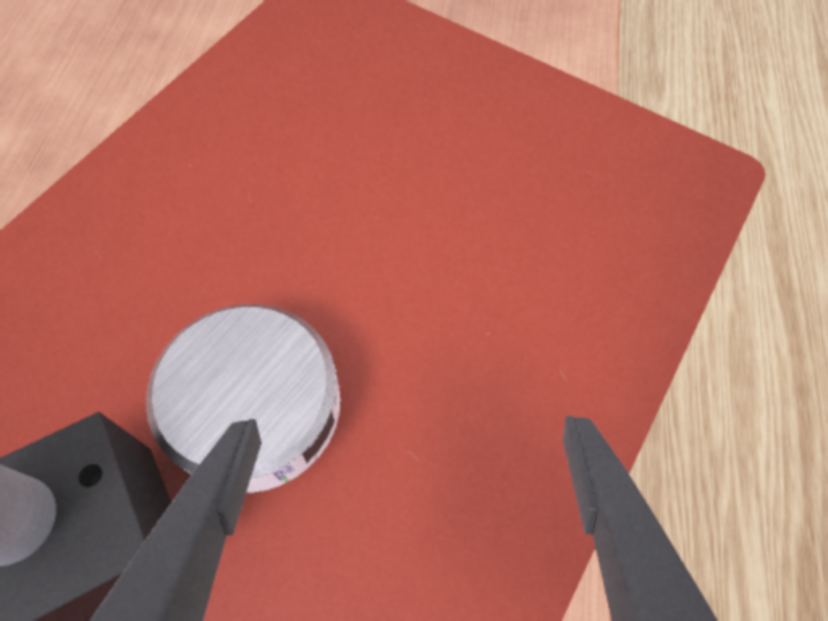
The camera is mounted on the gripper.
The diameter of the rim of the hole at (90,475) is 1cm.
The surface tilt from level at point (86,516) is 0°.
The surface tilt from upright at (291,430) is 90°.
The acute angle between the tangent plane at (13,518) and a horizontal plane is 90°.
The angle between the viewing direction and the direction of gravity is 27°.
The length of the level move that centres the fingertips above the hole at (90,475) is 12cm.
